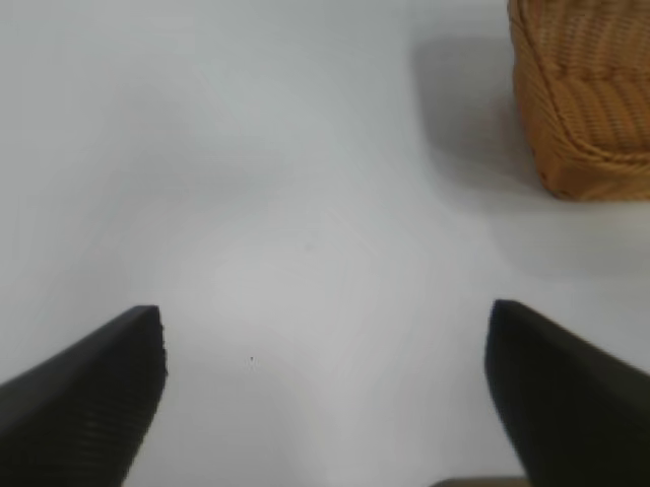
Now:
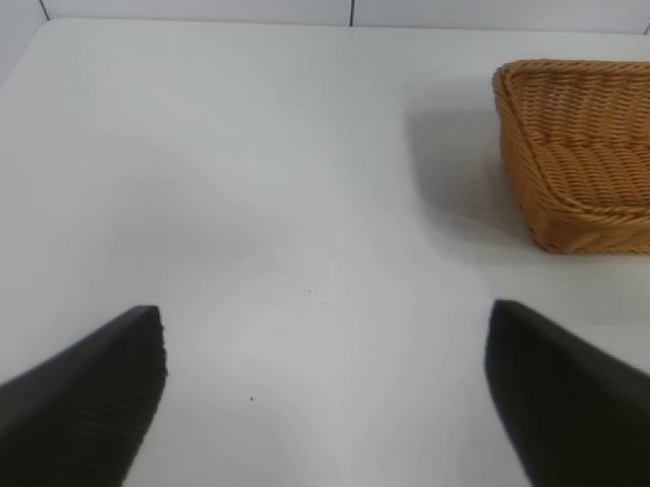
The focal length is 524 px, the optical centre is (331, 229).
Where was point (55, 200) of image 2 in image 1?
[31, 146]
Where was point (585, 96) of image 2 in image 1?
[608, 22]
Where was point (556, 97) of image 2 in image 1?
[575, 23]
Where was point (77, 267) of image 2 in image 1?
[59, 221]
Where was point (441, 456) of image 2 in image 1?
[442, 415]
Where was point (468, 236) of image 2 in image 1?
[475, 182]
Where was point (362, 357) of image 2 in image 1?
[361, 314]
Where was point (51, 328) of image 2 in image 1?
[35, 287]
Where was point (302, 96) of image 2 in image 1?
[295, 24]
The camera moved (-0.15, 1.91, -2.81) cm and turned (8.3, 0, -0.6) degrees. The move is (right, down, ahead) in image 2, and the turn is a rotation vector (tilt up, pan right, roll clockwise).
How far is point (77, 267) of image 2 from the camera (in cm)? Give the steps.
Same point in image 1: (59, 221)
Lens distortion: small
With the camera's turn undone = (59, 221) rotated by (-8.3, 0, 0.6) degrees = (57, 294)
Shift in y = 294 − 267 = 27 px
Pixels from centre = 294 − 229 = 65 px
Depth = (focal length × move down − pixels from centre × move ahead) / shift = (524 × 1.91 − 65 × (-2.81)) / 27 = (1000.84 − (-182.65)) / 27 = 1183.49 / 27 = 43.8 cm
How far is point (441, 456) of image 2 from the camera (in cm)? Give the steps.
Same point in image 1: (442, 415)
Lens distortion: small
With the camera's turn undone = (442, 415) rotated by (-8.3, 0, 0.6) degrees = (447, 507)
Shift in y = 507 − 456 = 51 px
Pixels from centre = 507 − 229 = 278 px
Depth = (focal length × move down − pixels from centre × move ahead) / shift = (524 × 1.91 − 278 × (-2.81)) / 51 = (1000.84 − (-781.18)) / 51 = 1782.02 / 51 = 34.9 cm
